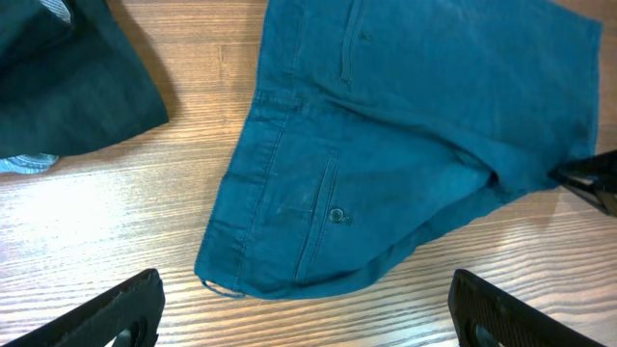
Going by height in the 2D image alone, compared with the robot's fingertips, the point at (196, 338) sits lower.
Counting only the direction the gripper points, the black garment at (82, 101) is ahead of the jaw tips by 0.17 metres.
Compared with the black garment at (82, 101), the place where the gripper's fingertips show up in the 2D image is lower.
